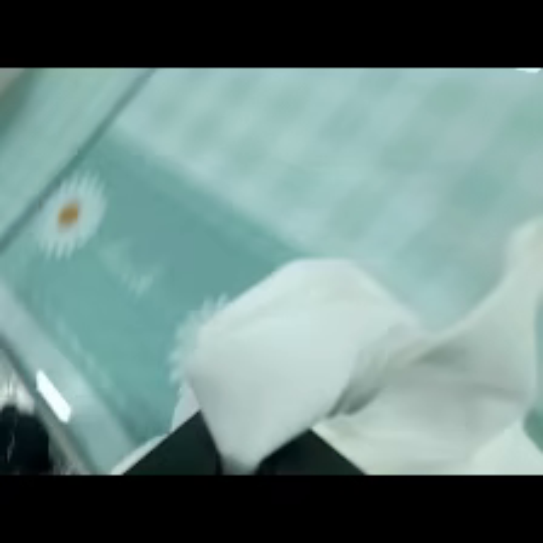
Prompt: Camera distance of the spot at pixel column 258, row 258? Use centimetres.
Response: Estimated at 53.3 cm.

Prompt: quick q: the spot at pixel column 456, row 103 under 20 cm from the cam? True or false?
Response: false

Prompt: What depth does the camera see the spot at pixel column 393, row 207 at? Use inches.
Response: Maybe 19.3 in.

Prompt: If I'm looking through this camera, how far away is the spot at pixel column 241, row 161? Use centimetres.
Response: 58.9 cm or so.

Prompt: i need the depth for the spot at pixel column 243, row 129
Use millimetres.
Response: 604 mm from the camera.

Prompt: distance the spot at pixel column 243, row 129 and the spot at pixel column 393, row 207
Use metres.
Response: ~0.202 m

